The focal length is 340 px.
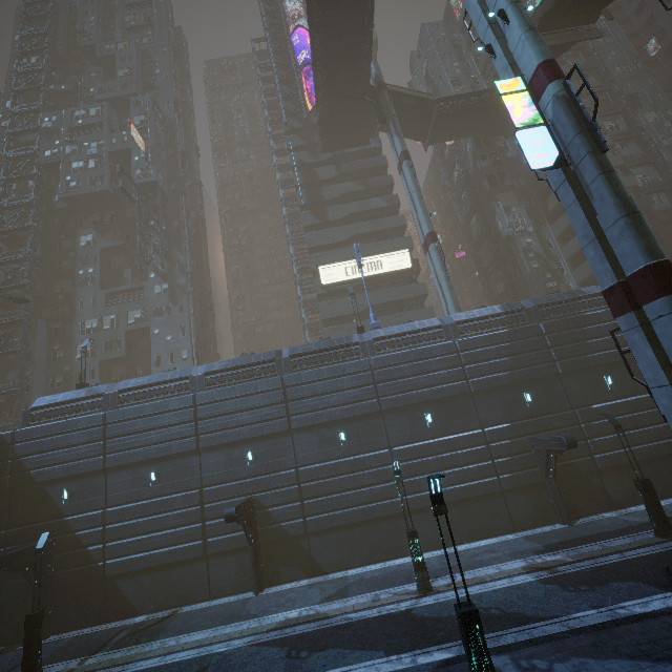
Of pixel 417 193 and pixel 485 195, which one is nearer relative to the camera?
pixel 417 193

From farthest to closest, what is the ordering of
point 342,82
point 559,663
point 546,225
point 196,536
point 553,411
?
point 546,225 → point 342,82 → point 553,411 → point 196,536 → point 559,663

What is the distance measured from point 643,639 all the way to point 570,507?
1173cm

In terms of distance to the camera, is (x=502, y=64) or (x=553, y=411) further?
(x=553, y=411)

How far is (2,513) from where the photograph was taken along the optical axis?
20.9 meters

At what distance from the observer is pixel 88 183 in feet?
139

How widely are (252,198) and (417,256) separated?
126ft

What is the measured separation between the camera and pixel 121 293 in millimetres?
41656

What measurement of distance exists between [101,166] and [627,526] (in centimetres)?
6076

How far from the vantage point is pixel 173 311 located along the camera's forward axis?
131ft

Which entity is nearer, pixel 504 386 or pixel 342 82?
pixel 504 386

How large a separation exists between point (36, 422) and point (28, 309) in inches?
905

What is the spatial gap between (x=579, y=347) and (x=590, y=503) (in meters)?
9.65

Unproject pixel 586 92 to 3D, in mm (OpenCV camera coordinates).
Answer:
(32235, -31289, 43250)

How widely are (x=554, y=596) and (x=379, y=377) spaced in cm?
1318

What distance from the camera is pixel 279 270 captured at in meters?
67.5

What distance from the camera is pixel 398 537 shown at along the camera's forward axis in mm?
19781

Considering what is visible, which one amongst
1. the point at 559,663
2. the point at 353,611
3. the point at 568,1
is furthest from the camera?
the point at 568,1

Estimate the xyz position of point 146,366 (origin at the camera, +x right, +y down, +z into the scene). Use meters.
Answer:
(-23.92, 3.91, 42.41)

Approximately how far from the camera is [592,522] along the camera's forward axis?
18734mm

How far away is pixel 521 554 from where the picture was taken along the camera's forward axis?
16.6 meters

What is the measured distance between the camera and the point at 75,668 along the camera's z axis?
14.6 meters

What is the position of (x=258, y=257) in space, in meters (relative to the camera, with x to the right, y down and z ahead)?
(-16.06, -16.28, 69.94)
